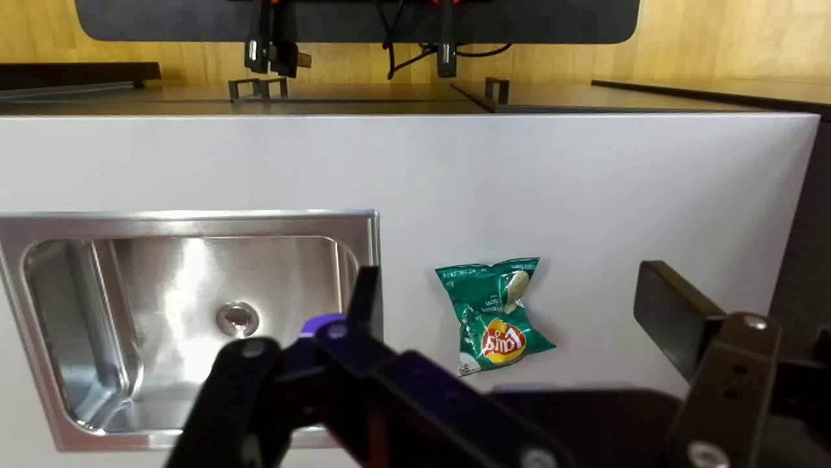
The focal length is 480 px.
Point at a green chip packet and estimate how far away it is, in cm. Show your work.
Location: (496, 315)
Opposite edges: (487, 265), (509, 364)
Apparent size = √((509 - 487)² + (364 - 265)²) = 101 px
Physical size ≈ 13.9 cm
Depth = focal length · physical size / apparent size = 480 · 13.9 / 101 = 66.1 cm
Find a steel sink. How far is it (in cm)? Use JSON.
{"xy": [279, 279], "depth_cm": 64.9}
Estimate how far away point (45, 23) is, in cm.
119.6
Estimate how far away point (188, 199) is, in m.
0.58
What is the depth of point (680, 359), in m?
0.13
